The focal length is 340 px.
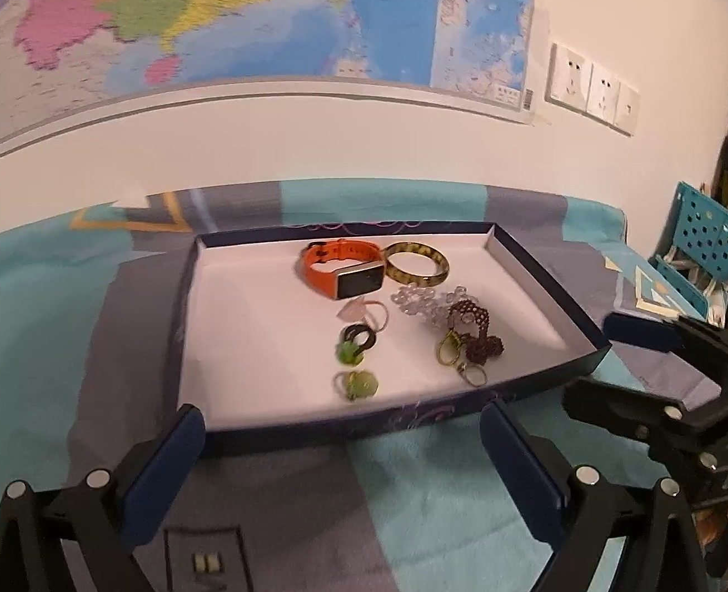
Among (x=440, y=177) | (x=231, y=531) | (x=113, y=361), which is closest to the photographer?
(x=231, y=531)

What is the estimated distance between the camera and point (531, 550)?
0.12 metres

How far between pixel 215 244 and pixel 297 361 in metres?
0.14

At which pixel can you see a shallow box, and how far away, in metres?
[250, 338], 0.220 metres

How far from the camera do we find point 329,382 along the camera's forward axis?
0.20 meters

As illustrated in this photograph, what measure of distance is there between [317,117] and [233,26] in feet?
0.43

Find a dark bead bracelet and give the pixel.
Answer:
(473, 327)

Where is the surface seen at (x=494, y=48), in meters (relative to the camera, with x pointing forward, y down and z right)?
(0.305, -0.293, 0.160)

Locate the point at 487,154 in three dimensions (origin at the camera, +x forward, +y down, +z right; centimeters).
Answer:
(39.2, -18.2, 16.0)

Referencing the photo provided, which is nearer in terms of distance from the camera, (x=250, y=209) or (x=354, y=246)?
(x=354, y=246)

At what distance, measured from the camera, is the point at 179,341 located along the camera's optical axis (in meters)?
0.18

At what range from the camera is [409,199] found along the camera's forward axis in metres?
0.38

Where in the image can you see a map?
(173, 16)

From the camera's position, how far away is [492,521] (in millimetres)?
140

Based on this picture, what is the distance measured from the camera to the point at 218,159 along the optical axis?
0.31 m

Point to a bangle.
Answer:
[417,272]

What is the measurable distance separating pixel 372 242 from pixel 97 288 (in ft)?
0.86

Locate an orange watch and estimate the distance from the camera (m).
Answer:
[342, 274], 0.247 m

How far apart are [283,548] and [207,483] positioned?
52 millimetres

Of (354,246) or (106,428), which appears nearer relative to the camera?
(106,428)

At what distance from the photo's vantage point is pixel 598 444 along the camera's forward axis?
0.18 metres

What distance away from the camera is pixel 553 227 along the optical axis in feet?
1.54
